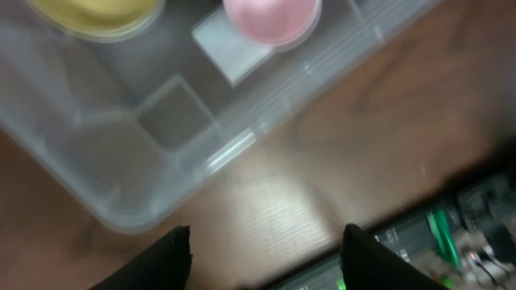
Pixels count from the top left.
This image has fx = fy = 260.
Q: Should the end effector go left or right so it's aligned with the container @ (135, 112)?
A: Left.
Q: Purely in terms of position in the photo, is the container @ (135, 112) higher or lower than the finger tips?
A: Higher.
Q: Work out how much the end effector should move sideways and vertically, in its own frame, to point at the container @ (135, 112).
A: Left by 14.5 cm / down by 2.6 cm.
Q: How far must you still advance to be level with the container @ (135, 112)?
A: ~21.8 cm.
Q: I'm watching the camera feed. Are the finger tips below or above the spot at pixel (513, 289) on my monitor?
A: Above.
